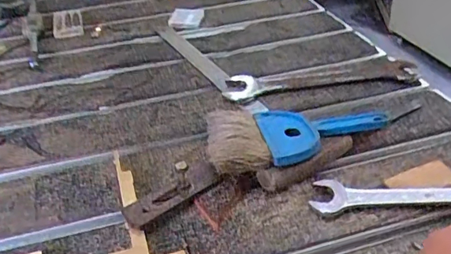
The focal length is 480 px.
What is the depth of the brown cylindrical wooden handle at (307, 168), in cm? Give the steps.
Opposite edges: (260, 185), (353, 139)
Actual size ≈ 10.1 cm
Size in the image = √((353 − 260)² + (185 − 139)²) = 104 px
Distance = focal length × actual size / size in the image = 480 × 10.1 / 104 = 46.6 cm
